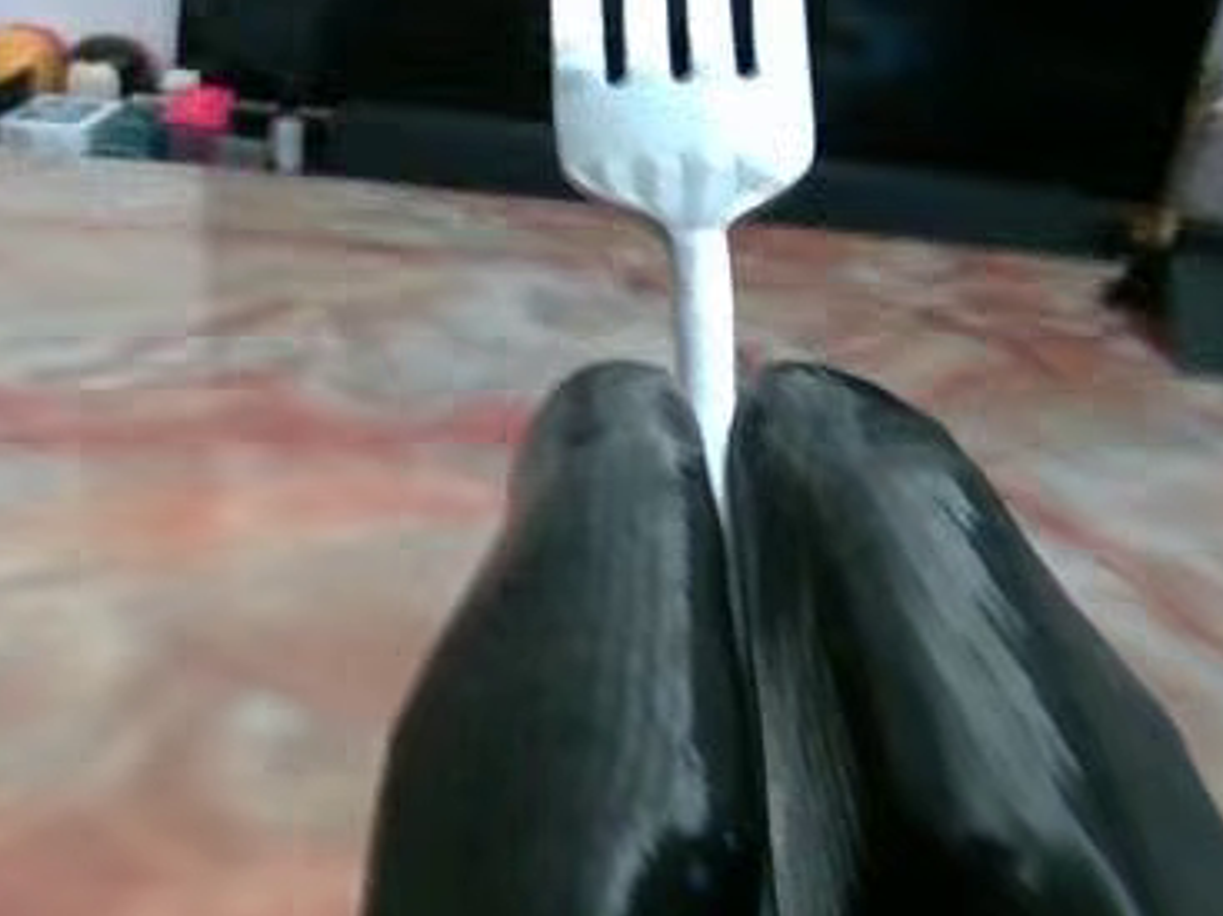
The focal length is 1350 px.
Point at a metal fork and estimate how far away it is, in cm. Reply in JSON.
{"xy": [694, 148], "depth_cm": 11.6}
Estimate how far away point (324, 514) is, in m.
0.394
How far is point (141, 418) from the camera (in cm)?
45.1
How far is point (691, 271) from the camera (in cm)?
11.4
